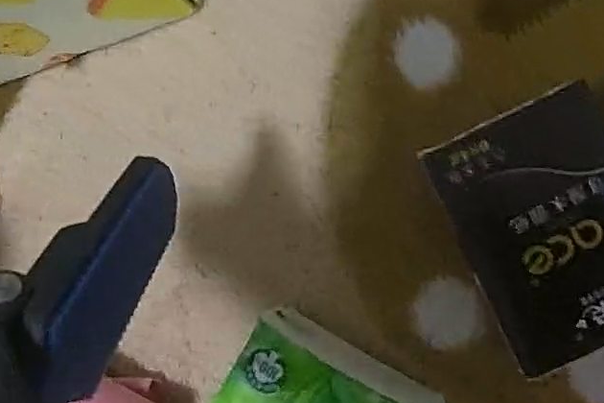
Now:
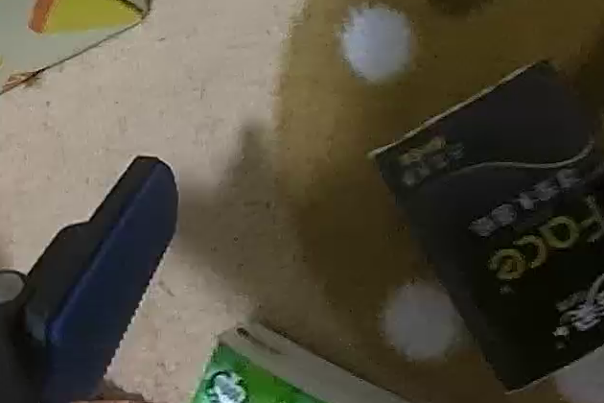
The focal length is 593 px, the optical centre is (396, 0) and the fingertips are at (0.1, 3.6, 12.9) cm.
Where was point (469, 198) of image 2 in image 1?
[508, 198]
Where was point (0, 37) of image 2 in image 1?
[52, 17]
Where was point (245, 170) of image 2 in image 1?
[292, 163]
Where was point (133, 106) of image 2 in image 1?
[181, 95]
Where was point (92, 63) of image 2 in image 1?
[139, 50]
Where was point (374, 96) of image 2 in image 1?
[420, 102]
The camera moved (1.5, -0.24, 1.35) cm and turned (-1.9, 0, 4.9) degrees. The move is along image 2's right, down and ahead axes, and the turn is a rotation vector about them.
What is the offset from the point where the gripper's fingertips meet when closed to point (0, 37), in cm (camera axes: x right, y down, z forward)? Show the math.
In image 1: (52, 17)
Lens distortion: too large to triangulate
Depth ≈ 15.8 cm
Right of the camera ≈ -12.6 cm
Down from the camera ≈ 1.2 cm
From the fingertips = (right, down, depth) - fingertips = (-12.6, 1.2, 15.8) - (0.1, 3.6, 12.9) = (-12.7, -2.4, 2.9) cm
Is that point where the fingertips would close? no
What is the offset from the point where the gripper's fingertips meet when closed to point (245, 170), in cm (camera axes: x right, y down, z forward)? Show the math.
In image 1: (292, 163)
Lens distortion: small
Corrected for the turn = (292, 163) rotated by (1.9, 0, -4.9) degrees = (306, 150)
Shift in x = 306 - 245 = 61 px
Pixels from centre = 306 - 396 = -90 px
Depth = (focal length × move right - pixels from centre × move ahead) / shift = (593 × 1.5 - (-90) × 1.35) / 61 = (889.5 - (-121.5)) / 61 = 1011 / 61 = 16.6 cm
Right of the camera ≈ -4.5 cm
Down from the camera ≈ 5.0 cm
From the fingertips = (right, down, depth) - fingertips = (-4.5, 5.0, 16.6) - (0.1, 3.6, 12.9) = (-4.6, 1.4, 3.7) cm
Is that point where the fingertips would close? no
